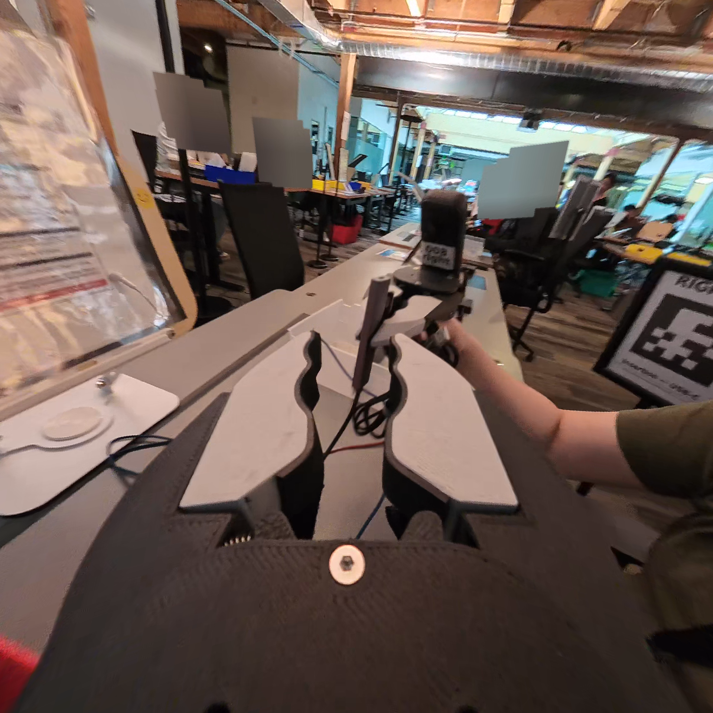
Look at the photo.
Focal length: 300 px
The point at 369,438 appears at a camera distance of 49 cm.
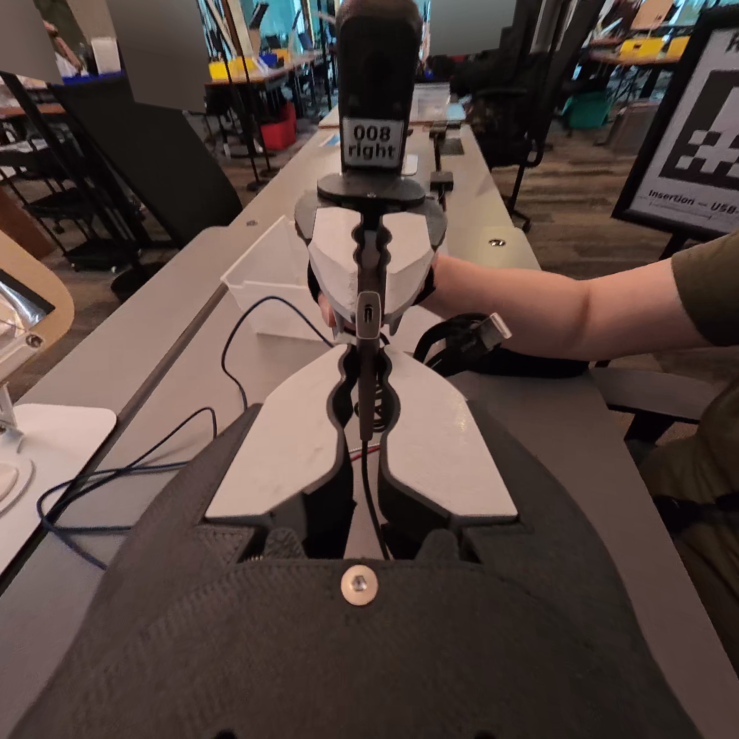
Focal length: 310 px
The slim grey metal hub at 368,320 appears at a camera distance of 11 cm.
